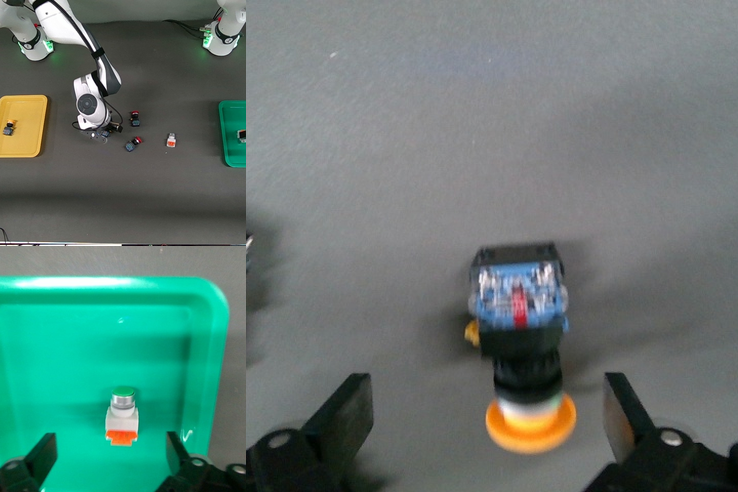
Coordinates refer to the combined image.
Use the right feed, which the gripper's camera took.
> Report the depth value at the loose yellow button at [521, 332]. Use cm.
14.6
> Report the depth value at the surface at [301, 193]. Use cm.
16.5
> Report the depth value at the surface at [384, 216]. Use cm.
16.6
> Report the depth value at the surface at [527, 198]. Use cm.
16.0
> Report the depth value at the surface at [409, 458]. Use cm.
20.0
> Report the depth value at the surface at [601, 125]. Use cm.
15.0
